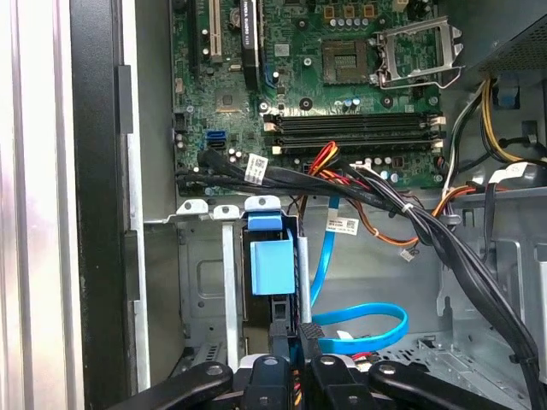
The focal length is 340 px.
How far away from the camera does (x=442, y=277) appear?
265 millimetres

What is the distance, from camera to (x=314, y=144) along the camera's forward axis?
0.297 metres

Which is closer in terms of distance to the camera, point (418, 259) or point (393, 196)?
point (393, 196)

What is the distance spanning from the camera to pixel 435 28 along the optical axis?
30.1 cm

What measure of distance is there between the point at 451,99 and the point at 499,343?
0.714 ft

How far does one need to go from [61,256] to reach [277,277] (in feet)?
0.840

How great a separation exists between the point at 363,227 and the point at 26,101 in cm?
34.6

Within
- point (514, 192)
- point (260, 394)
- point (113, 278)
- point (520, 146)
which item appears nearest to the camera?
point (260, 394)

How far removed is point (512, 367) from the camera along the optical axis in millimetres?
238

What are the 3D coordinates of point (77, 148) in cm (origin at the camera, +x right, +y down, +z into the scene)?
(-8.5, -2.7, 14.8)

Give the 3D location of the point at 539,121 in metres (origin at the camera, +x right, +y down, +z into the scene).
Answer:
(0.258, -0.084, 0.323)

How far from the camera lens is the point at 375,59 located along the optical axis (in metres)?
0.311

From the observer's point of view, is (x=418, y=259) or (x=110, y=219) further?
(x=418, y=259)

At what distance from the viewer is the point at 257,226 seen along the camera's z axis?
0.165 metres

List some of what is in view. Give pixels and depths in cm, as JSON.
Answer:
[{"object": "plug", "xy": [280, 310], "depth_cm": 17.1}]

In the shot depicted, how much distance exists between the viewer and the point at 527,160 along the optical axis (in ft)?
0.885

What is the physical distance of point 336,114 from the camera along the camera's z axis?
0.997 ft

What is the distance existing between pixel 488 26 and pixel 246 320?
276 mm
